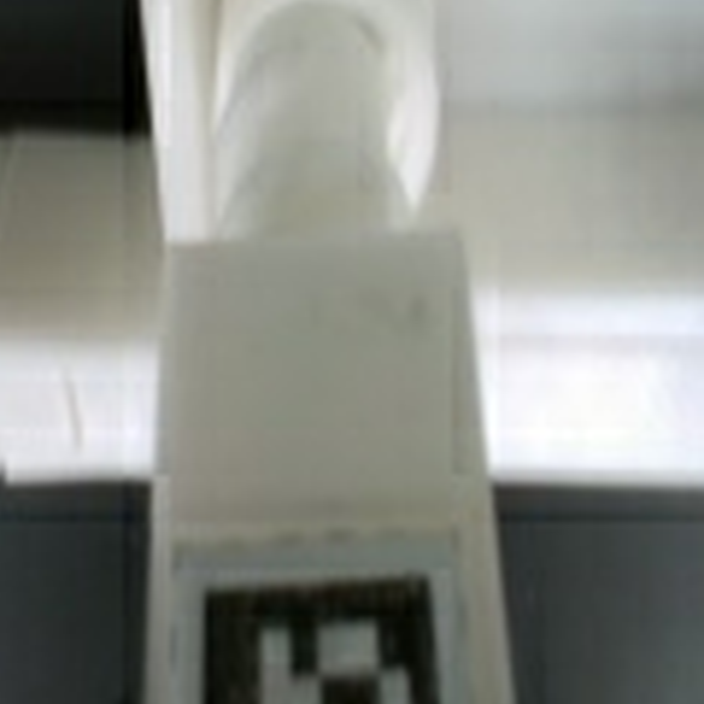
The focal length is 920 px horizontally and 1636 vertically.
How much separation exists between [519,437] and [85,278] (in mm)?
78

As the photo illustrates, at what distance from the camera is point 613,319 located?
154 millimetres

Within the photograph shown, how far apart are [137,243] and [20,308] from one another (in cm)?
2.2

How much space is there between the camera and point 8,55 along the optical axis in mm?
165

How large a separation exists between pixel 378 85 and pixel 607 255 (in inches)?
2.19

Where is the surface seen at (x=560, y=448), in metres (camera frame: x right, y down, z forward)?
(0.036, 0.009, 0.166)

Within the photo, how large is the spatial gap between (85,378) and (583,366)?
8.5cm

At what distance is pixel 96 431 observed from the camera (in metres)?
0.165

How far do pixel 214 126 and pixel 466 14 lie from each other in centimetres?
4.7

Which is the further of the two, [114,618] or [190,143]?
[114,618]

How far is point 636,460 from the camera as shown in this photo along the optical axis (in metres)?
0.167

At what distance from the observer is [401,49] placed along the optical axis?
0.126 metres

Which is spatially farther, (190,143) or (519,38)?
(519,38)

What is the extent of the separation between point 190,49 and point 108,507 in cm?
10.9

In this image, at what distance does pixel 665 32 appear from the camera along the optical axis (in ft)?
0.529

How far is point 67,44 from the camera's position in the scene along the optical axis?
0.537 ft

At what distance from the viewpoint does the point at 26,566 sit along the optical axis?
236 millimetres

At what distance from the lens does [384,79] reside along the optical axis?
12.4 centimetres

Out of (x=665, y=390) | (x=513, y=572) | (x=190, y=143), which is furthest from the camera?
(x=513, y=572)

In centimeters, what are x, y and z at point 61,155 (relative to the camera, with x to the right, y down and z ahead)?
(-5.5, -2.1, 17.1)

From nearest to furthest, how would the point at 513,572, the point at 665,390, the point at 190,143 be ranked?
the point at 190,143
the point at 665,390
the point at 513,572

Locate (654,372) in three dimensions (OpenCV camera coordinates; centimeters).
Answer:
(5.0, 0.2, 15.9)
